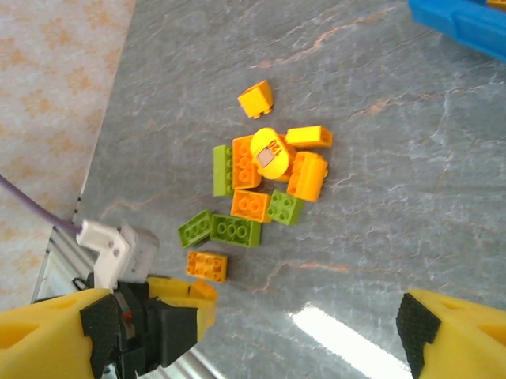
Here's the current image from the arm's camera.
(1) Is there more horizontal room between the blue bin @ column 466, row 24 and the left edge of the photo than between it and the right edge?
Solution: yes
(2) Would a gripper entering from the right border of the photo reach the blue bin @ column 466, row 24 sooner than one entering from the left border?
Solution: yes
